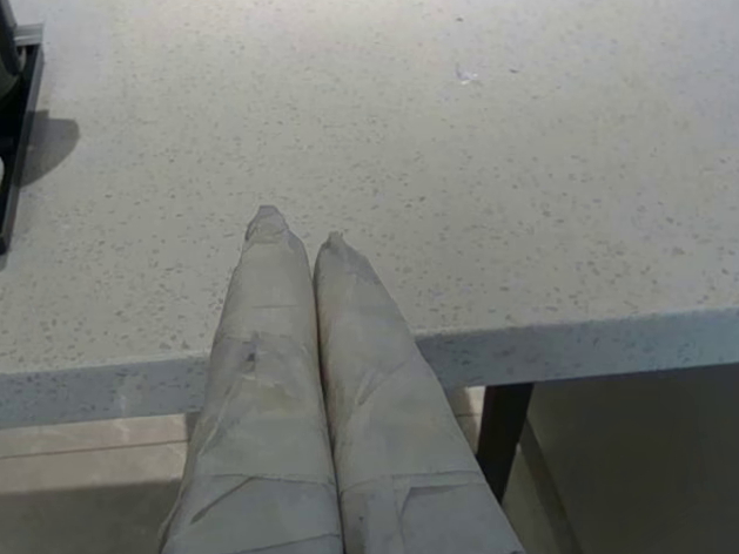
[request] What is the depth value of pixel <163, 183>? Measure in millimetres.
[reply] It's roughly 414 mm from the lens.
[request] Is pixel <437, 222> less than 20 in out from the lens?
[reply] yes
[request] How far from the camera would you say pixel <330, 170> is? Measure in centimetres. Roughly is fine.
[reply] I'd estimate 43 cm.
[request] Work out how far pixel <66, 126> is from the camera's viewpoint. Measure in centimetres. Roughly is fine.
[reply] I'd estimate 45 cm.
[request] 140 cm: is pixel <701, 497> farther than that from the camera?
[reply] no
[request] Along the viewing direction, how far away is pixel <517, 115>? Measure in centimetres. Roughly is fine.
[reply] Close to 48 cm.
